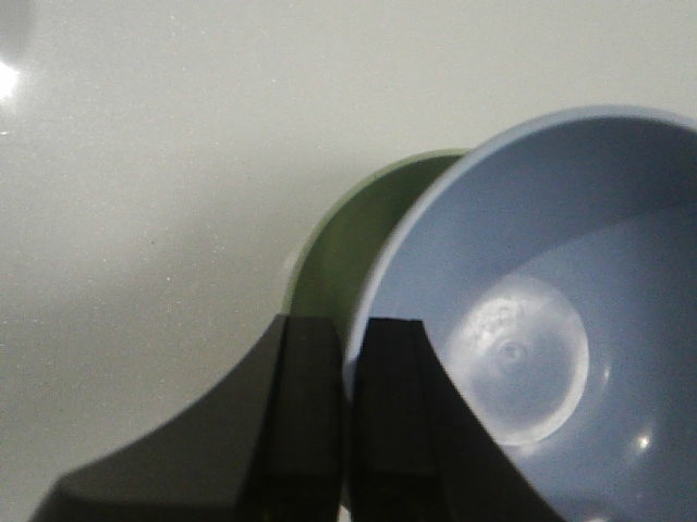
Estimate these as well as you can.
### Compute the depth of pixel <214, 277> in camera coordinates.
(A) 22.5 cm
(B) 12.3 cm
A

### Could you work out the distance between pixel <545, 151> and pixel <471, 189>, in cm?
1.9 cm

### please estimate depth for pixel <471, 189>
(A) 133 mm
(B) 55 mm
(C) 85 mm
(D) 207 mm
A

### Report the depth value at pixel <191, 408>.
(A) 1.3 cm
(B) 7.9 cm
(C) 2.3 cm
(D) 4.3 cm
B

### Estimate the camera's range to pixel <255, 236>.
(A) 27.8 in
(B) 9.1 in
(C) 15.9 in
B

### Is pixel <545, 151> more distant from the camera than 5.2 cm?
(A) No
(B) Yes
B

